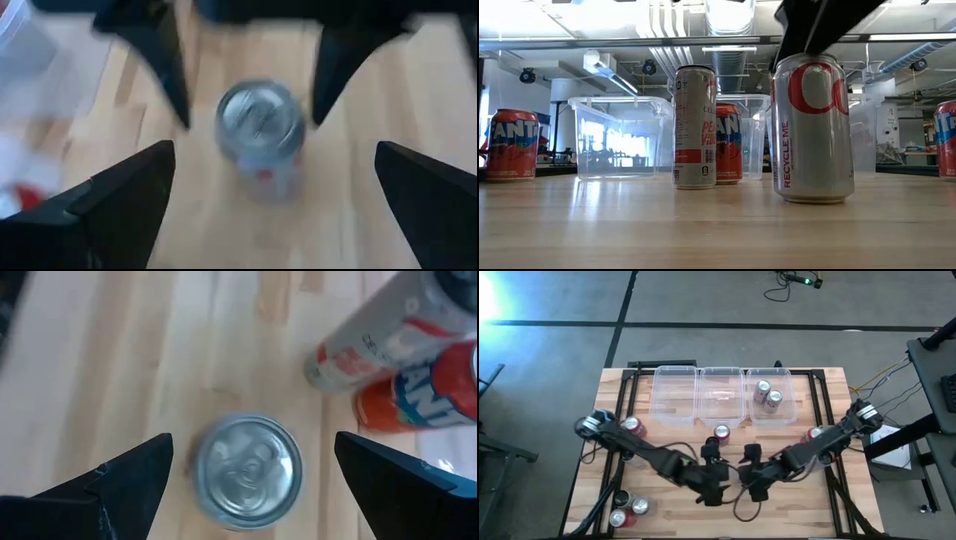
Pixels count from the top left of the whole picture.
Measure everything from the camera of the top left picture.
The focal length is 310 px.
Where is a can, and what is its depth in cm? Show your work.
Pixel: (260, 126)
Opposite edges: (214, 126), (302, 145)
Size in pixels = sqrt((302 - 214)**2 + (145 - 126)**2) = 90 px
Actual size ~ 5.8 cm
Distance = focal length * actual size / size in pixels = 310 * 5.8 / 90 = 20.0 cm
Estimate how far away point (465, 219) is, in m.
0.069
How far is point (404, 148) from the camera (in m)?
0.098
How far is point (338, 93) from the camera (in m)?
0.174
